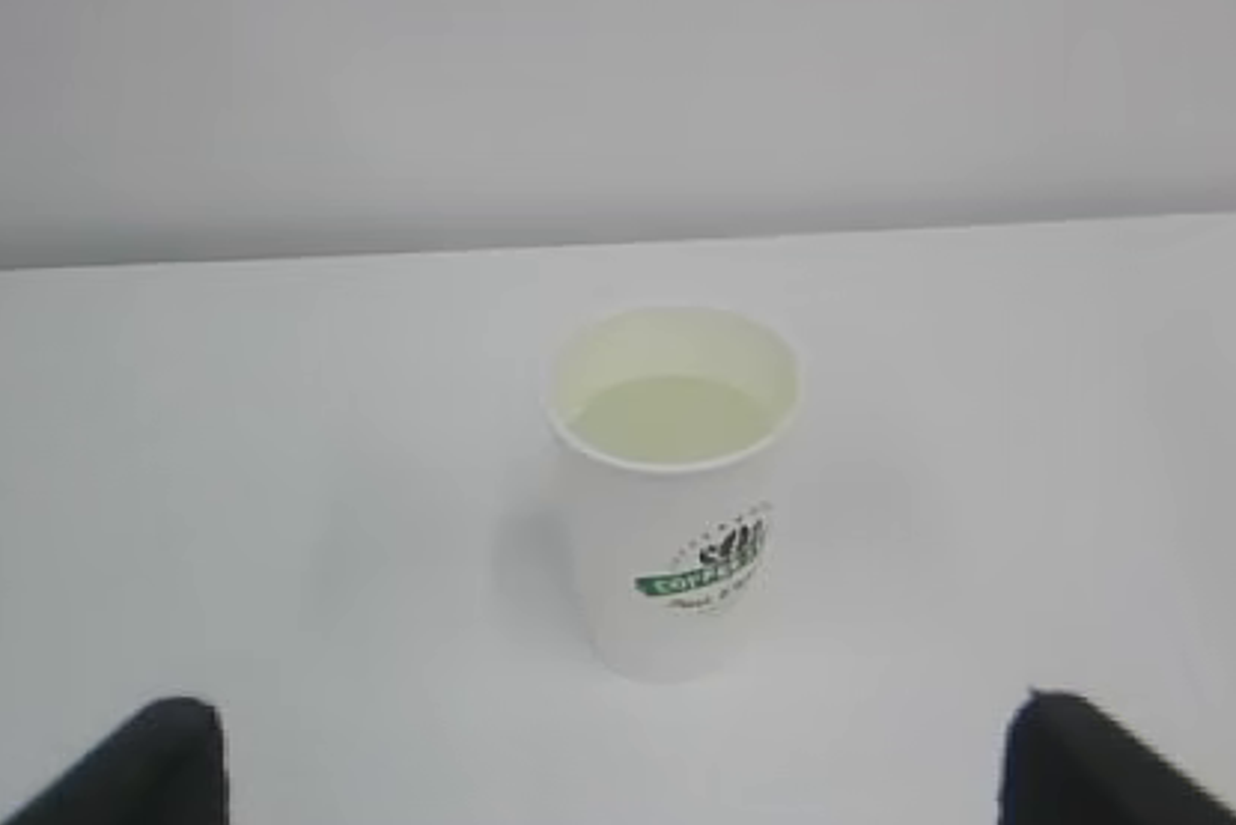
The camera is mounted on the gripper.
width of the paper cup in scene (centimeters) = 6.5
